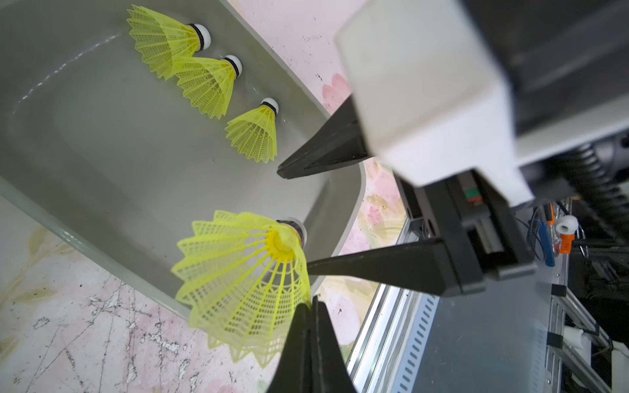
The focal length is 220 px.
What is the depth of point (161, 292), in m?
0.18
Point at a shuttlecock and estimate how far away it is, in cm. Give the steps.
Pixel: (167, 40)
Endpoints: (154, 71), (171, 18)
Span in the image = √((171 - 154)² + (71 - 18)²) = 56 px
Real span ≈ 6.0 cm
Distance from the camera = focal length · real span / span in the image = 220 · 6.0 / 56 = 23.6 cm
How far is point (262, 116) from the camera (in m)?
0.27
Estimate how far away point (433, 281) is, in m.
0.09
